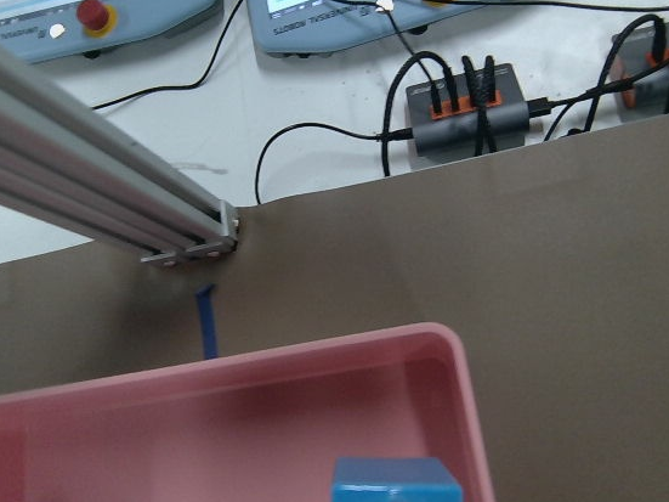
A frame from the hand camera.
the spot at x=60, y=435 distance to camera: 394 millimeters
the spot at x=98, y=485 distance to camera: 380 millimeters
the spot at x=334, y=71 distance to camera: 534 millimeters
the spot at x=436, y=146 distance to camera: 464 millimeters
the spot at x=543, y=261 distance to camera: 346 millimeters
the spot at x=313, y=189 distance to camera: 511 millimeters
